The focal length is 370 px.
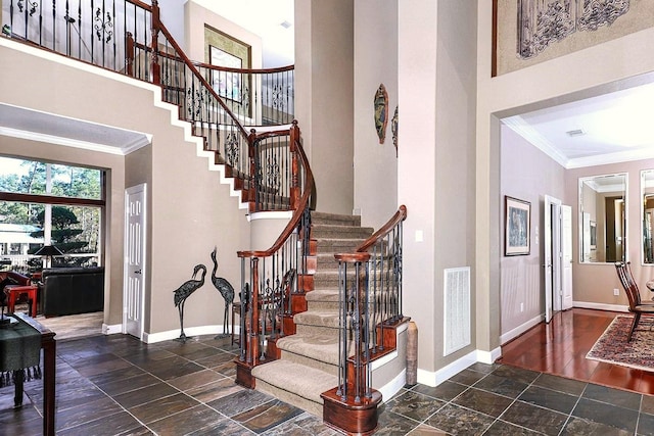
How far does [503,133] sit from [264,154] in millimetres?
3773

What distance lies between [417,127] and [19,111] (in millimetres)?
4209

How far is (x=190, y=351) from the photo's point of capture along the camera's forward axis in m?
4.43

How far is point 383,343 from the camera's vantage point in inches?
125

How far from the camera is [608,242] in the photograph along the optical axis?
7676mm

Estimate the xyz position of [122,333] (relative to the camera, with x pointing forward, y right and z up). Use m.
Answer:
(5.36, -2.98, -1.68)

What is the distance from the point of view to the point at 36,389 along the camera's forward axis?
3.35 m

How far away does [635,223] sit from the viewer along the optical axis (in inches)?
286

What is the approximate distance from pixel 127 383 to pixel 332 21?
18.1 ft

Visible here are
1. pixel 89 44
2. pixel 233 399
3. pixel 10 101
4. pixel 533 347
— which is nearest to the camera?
pixel 233 399

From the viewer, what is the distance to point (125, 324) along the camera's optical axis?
17.6ft

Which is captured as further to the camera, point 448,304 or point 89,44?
point 89,44

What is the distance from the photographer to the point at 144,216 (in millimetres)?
5008

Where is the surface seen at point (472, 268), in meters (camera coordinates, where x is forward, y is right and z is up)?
(4.03, 1.59, -0.55)

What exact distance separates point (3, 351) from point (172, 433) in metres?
1.20

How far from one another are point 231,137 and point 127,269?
2680 mm

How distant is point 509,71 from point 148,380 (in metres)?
4.84

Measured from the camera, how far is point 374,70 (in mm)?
5336

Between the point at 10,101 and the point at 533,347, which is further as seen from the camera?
the point at 533,347

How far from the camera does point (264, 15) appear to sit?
782cm

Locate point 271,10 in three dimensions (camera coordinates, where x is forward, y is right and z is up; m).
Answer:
(7.62, -1.15, 4.29)

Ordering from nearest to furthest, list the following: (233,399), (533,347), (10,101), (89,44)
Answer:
1. (233,399)
2. (10,101)
3. (533,347)
4. (89,44)

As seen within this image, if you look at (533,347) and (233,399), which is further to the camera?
(533,347)
